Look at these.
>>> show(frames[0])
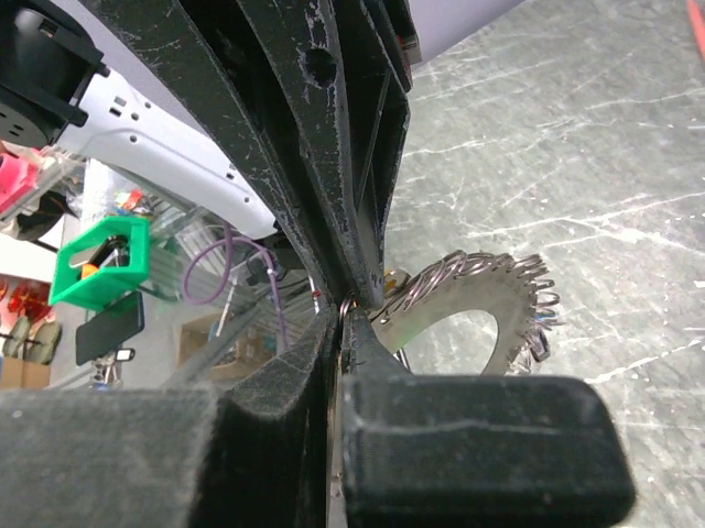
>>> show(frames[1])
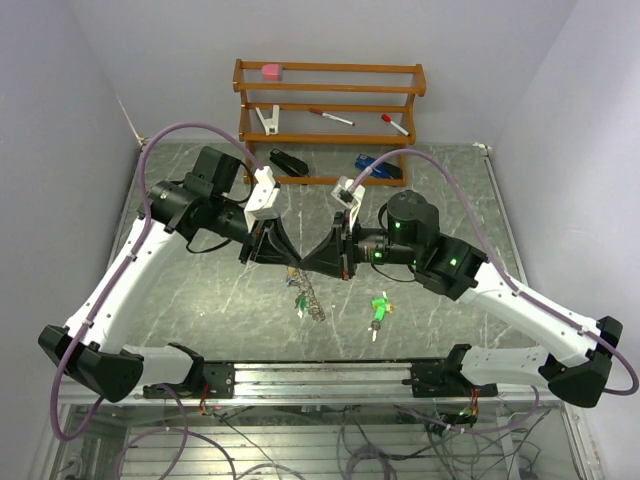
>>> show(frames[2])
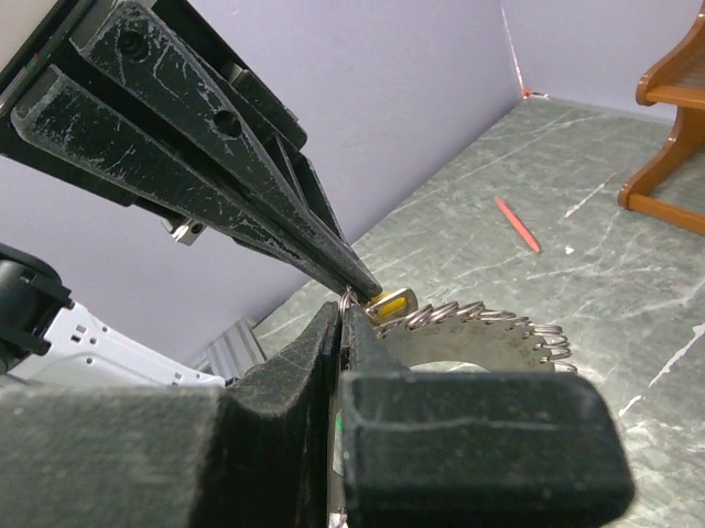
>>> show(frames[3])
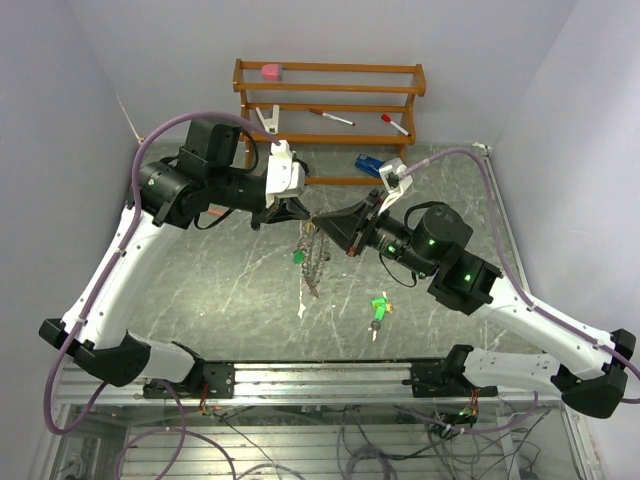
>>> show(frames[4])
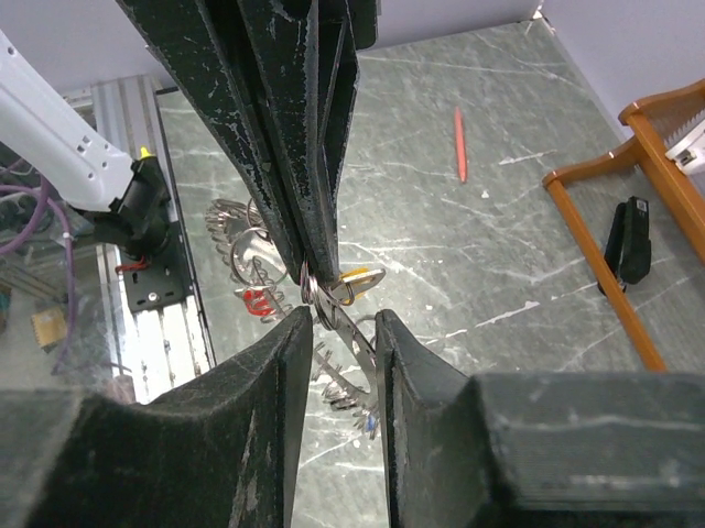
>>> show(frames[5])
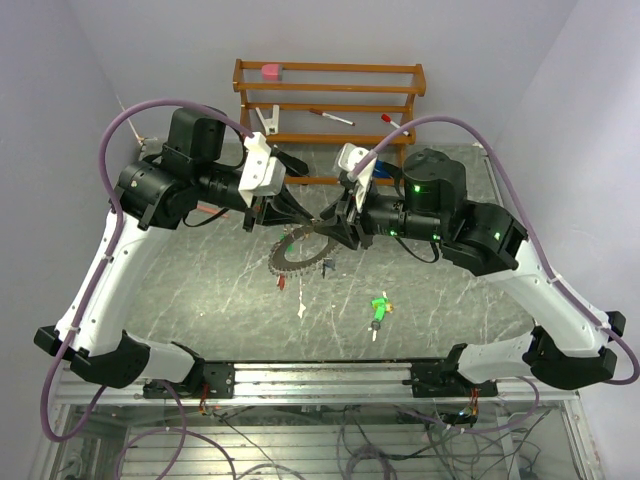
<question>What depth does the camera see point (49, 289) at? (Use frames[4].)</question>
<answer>119.1 cm.</answer>
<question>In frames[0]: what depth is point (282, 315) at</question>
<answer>60.5 cm.</answer>
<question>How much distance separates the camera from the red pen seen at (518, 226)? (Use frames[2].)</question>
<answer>65.3 cm.</answer>
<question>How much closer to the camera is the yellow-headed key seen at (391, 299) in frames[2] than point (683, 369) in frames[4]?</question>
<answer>40.7 cm.</answer>
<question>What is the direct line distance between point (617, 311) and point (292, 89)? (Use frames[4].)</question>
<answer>62.9 cm.</answer>
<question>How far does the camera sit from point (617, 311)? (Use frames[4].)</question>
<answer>59.6 cm.</answer>
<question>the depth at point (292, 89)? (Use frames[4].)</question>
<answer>10.1 cm.</answer>
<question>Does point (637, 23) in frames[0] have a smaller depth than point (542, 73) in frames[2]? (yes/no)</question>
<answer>Yes.</answer>
